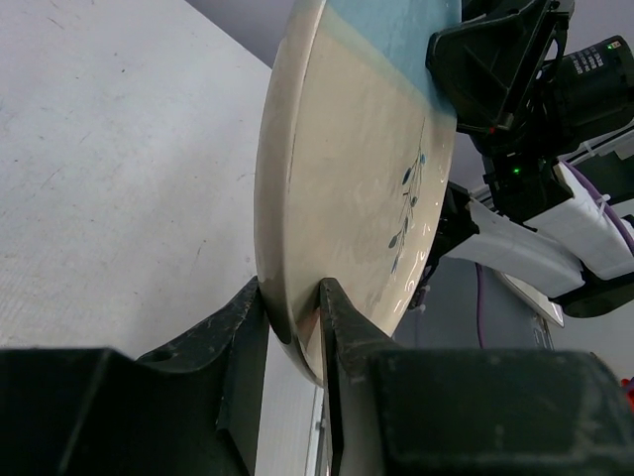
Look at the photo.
The surface at (x=115, y=51) sits 0.409 m from the camera.
Looking at the surface at (x=209, y=284) and the surface at (x=229, y=338), what sits nearer the lens is the surface at (x=229, y=338).
Depth-wise, of the surface at (x=108, y=285) and the surface at (x=465, y=299), the nearer is the surface at (x=108, y=285).
Checking the surface at (x=15, y=168) against the surface at (x=484, y=30), the one with less depth is the surface at (x=484, y=30).
Taking depth into account, the surface at (x=115, y=51) and the surface at (x=108, y=285) are 0.263 m apart.
A string stretched from the surface at (x=229, y=338) to the surface at (x=465, y=299) would measure 0.650 m.
